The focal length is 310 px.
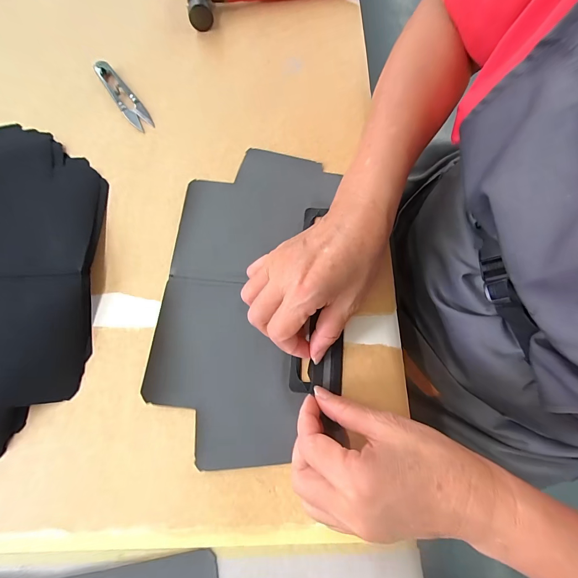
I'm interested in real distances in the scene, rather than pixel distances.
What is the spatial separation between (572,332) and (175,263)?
0.299 m

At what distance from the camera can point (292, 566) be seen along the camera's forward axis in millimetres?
227

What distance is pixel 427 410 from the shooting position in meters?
0.355

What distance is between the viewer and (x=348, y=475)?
0.184m

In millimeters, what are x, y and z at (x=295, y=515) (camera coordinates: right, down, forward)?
(5, 175, 238)

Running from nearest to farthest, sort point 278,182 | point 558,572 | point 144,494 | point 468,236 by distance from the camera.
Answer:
point 558,572 < point 144,494 < point 468,236 < point 278,182

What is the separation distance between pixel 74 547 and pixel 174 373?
0.452 ft

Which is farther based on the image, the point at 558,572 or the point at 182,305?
the point at 182,305

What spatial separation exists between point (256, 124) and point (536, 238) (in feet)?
0.942

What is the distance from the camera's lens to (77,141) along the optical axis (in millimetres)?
329

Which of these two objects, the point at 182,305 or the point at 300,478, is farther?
the point at 182,305

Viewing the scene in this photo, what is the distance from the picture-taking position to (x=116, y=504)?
0.235 m

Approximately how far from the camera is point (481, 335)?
0.271 metres

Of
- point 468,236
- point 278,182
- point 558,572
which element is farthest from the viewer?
point 278,182

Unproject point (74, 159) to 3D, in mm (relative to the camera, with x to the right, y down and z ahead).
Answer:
(-223, -135, 322)

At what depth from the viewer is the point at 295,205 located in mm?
315

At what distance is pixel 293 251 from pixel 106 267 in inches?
7.34

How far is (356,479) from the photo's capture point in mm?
181

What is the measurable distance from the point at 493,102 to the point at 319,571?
0.355 meters

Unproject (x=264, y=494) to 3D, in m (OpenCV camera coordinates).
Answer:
(-0.019, 0.161, 0.241)

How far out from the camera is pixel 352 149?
32.9cm

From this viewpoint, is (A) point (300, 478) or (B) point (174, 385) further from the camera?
(B) point (174, 385)
